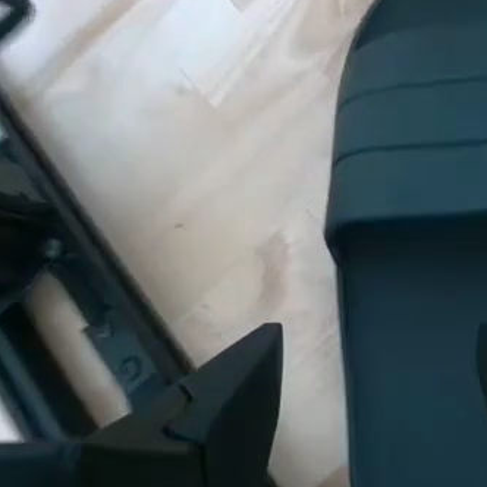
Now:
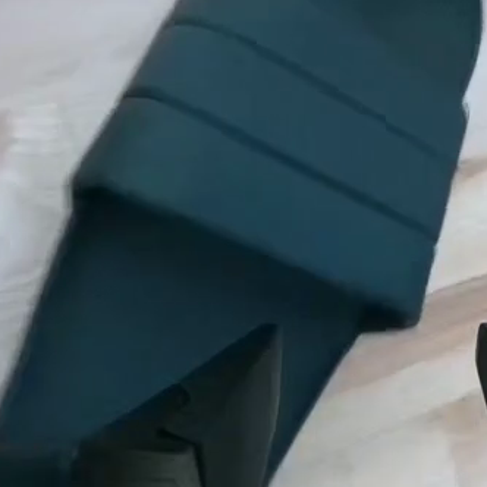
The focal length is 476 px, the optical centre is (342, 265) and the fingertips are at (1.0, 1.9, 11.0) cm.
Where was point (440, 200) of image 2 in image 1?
out of view
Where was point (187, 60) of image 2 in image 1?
[359, 119]
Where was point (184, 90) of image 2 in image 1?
[366, 137]
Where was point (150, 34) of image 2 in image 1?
[332, 127]
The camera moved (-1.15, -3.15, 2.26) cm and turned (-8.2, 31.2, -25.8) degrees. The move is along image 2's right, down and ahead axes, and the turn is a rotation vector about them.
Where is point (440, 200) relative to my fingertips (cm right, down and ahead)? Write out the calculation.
Same point in image 1: out of view, so can't triangulate
Depth ≈ 12.9 cm
Right of the camera = (x - centre x) · depth / focal length = (440 - 342) · 12.9 / 476 = 2.7 cm
Down from the camera = (y - centre y) · depth / focal length = (200 - 265) · 12.9 / 476 = -1.8 cm
From the fingertips = (right, down, depth) - fingertips = (2.7, -1.8, 12.9) - (1.0, 1.9, 11.0) = (1.7, -3.7, 1.9) cm
Between the fingers? no
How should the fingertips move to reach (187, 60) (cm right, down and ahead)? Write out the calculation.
Same point in image 1: (359, 119)
Lens distortion: small
Corrected for the turn = (359, 119) rotated by (8.2, -31.2, 25.8) degrees = (175, -16)
Shift in y = -16 - 60 = -76 px
Pixels from centre = -16 - 265 = -281 px
Depth = (focal length · move down - pixels from centre · move ahead) / shift = (476 · (-3.15) - (-281) · 2.26) / (-76) = (-1499.4 - (-635.06)) / (-76) = -864.34 / (-76) = 11.4 cm
Right of the camera = (x - centre x) · depth / focal length = (187 - 342) · 11.4 / 476 = -3.7 cm
Down from the camera = (y - centre y) · depth / focal length = (60 - 265) · 11.4 / 476 = -4.9 cm
From the fingertips = (right, down, depth) - fingertips = (-3.7, -4.9, 11.4) - (1.0, 1.9, 11.0) = (-4.7, -6.8, 0.4) cm
Between the fingers? no
